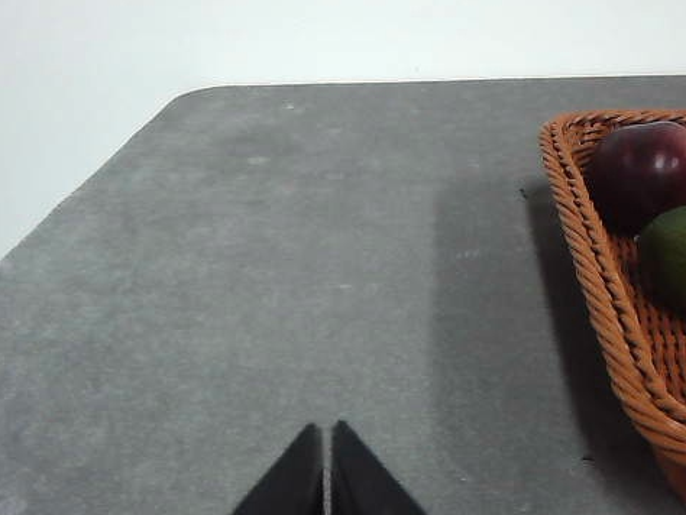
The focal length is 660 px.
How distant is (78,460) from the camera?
26.9 cm

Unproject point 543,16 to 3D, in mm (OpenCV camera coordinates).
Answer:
(199, -239, 671)

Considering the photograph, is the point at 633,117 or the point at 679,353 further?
the point at 633,117

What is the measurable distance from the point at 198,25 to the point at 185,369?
498 millimetres

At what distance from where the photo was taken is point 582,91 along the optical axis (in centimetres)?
65.6

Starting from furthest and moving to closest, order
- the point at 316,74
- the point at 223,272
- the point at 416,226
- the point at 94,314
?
1. the point at 316,74
2. the point at 416,226
3. the point at 223,272
4. the point at 94,314

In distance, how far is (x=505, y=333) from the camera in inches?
13.02

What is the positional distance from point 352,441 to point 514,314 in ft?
0.819

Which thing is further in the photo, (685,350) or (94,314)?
(94,314)

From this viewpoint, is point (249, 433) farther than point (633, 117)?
No

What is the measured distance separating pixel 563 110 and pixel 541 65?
103 millimetres

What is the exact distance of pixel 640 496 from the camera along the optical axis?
243mm

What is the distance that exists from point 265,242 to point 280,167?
125mm

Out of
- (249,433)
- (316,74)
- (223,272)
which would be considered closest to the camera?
(249,433)

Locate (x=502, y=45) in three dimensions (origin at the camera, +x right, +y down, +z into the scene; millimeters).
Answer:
(163, -217, 688)

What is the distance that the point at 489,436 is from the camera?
0.272 m

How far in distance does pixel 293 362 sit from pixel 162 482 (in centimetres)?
8.7

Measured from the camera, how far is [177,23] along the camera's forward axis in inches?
27.91

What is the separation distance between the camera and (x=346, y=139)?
0.587m

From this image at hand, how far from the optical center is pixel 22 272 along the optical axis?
16.01 inches

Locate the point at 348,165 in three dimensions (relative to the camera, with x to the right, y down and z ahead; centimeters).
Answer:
(0.4, -7.4, 53.0)

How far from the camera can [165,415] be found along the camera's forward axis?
0.290 m

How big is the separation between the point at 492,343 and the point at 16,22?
659 mm
